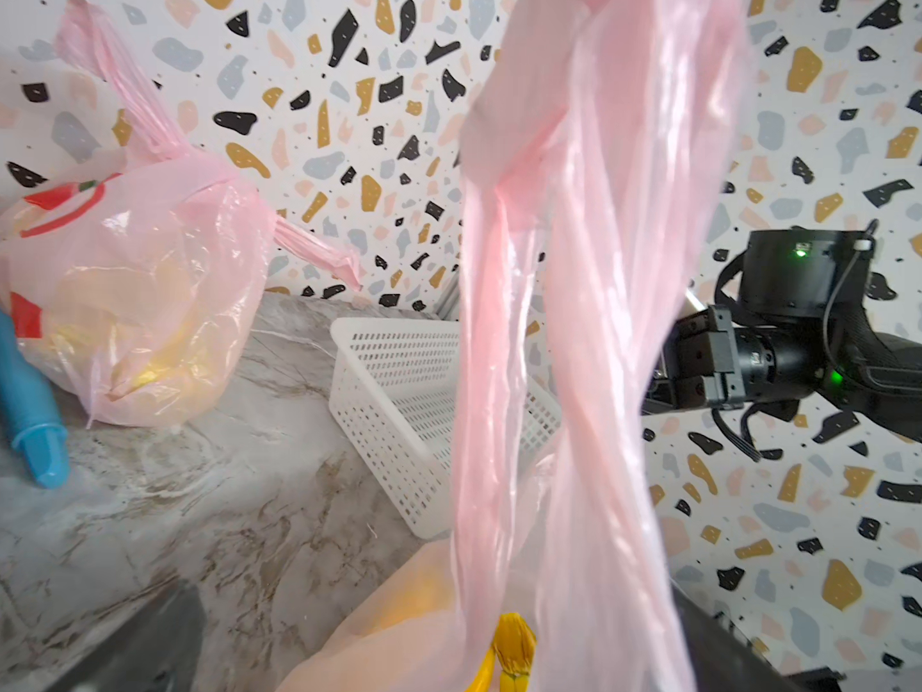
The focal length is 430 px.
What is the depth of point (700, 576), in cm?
71.4
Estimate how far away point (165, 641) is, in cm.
8.0
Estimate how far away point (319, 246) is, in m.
0.431
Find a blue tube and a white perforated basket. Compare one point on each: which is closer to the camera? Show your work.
Blue tube: at (36, 432), depth ~ 30.0 cm
White perforated basket: at (395, 368), depth ~ 61.0 cm
Compare the depths: 30.0 < 61.0
Closer to the camera: blue tube
